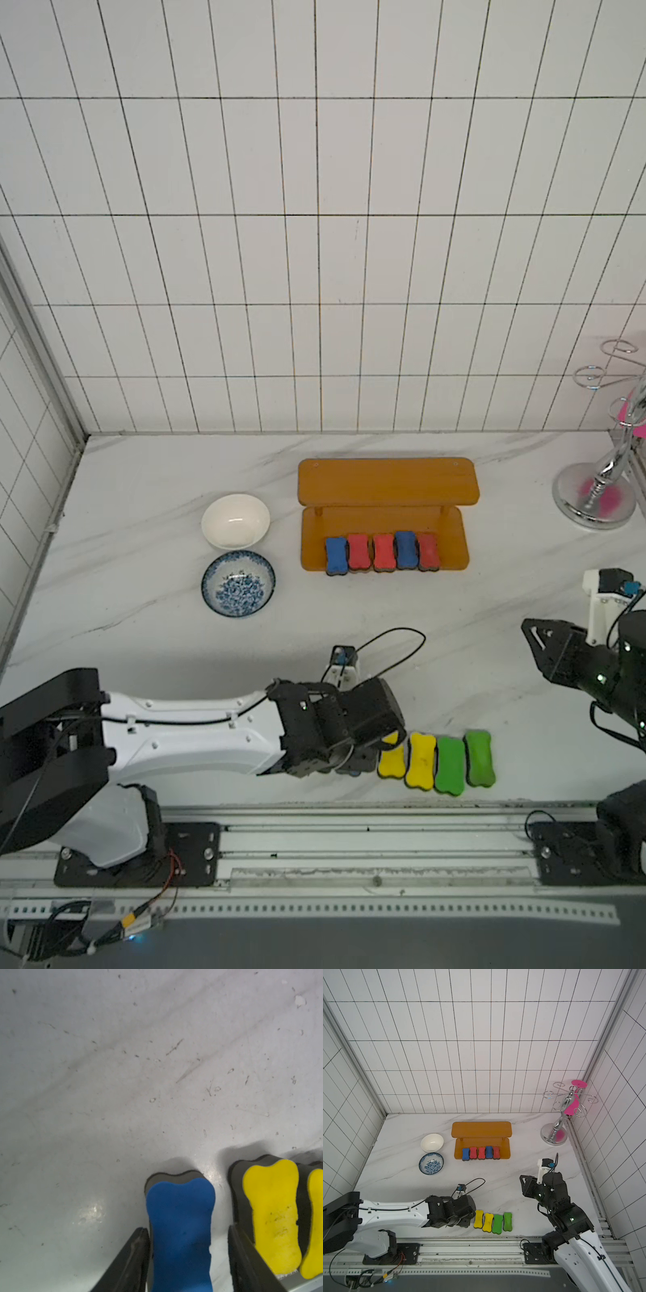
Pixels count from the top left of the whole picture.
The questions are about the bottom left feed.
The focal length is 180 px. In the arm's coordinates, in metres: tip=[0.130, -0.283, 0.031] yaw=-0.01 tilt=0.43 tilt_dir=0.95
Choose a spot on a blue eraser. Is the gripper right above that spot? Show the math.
Blue eraser: pixel (180, 1248)
Where the gripper would land: (183, 1233)
Error right in the picture: about -0.004 m
Error up in the picture: about -0.003 m
Picture right, in the arm's axes = (cos(yaw), sin(yaw)) = (cos(-0.01), sin(-0.01)) = (1.000, -0.010)
Picture up, in the arm's axes = (-sin(yaw), cos(yaw)) = (0.010, 1.000)
Move = error right * picture right + error up * picture up = -0.004 * (1.000, -0.010) + (-0.003) * (0.010, 1.000) = (-0.004, -0.003) m
New position = tip + move = (0.130, -0.283) + (-0.004, -0.003) = (0.126, -0.286) m
Distance to move = sqrt((-0.004)^2 + (-0.003)^2) = 0.005 m
Lined up (within 0.02 m)? 0.005 < 0.02, so yes
